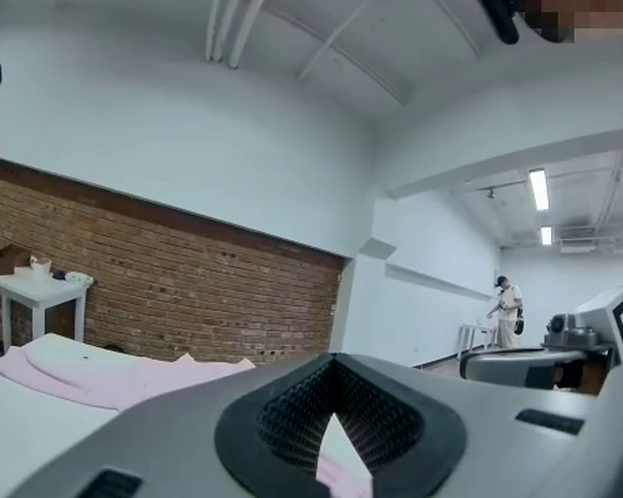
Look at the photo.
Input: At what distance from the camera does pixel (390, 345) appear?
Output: 238.5cm, roughly.
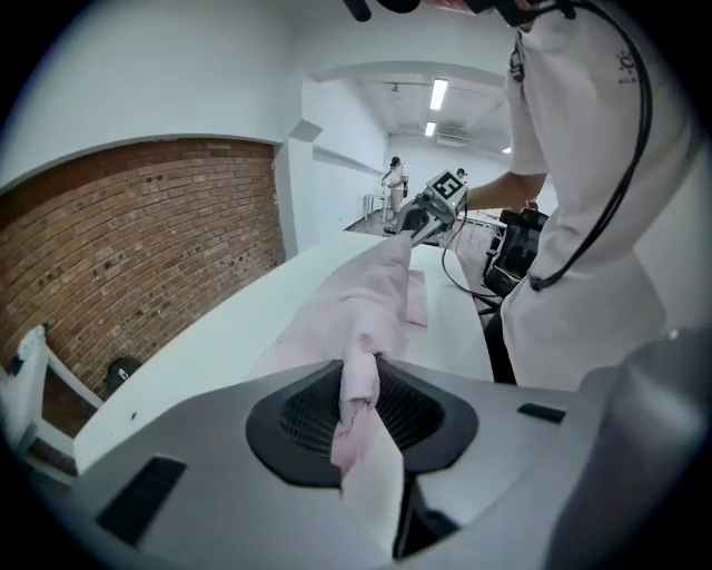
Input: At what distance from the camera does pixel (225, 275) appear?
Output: 120.1cm, roughly.
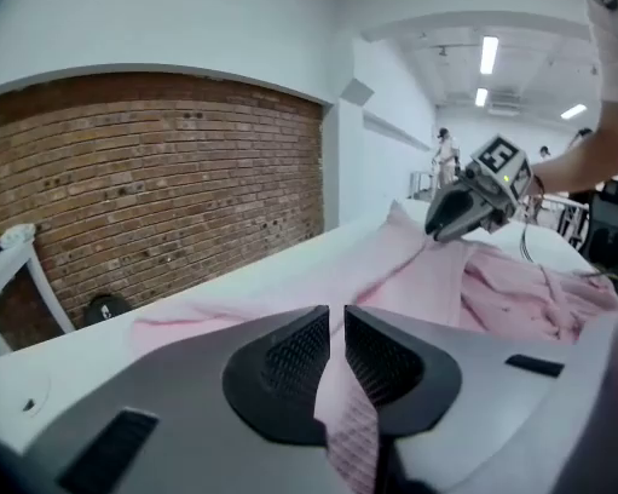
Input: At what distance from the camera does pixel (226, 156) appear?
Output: 102.7cm, roughly.
